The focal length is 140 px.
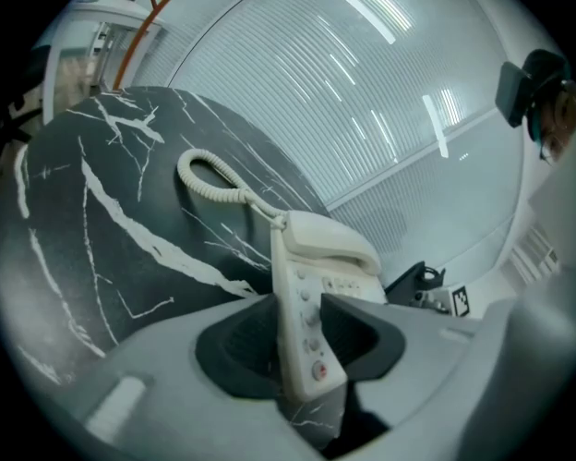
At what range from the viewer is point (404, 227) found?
769 mm

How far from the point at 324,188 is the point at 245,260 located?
0.605 metres

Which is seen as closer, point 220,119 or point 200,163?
point 200,163

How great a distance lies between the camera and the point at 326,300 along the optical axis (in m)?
0.100

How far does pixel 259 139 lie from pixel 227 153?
0.249 meters

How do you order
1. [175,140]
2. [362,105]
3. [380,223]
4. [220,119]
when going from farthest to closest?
[380,223] > [362,105] > [220,119] > [175,140]

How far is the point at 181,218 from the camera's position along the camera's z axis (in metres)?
0.138

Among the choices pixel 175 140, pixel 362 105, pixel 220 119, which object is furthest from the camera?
pixel 362 105

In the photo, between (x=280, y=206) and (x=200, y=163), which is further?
(x=280, y=206)

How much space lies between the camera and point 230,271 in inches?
6.31

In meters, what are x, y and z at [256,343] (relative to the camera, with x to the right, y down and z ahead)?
(-0.022, 0.075, 0.077)

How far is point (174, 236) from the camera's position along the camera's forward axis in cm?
12.5

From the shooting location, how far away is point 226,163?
0.244 meters

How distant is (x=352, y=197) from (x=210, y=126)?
0.669 m

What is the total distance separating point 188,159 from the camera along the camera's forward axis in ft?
0.527

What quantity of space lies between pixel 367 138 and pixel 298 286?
0.707 m

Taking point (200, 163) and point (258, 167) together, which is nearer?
point (200, 163)

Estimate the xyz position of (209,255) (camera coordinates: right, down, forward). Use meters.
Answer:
(-0.091, 0.029, 0.148)

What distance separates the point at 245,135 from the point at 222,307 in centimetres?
45.2

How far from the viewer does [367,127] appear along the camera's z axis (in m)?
0.478

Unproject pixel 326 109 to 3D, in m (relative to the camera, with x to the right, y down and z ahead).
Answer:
(0.154, -0.499, 0.452)

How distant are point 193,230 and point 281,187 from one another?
0.933 ft

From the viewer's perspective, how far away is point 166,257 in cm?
11.0
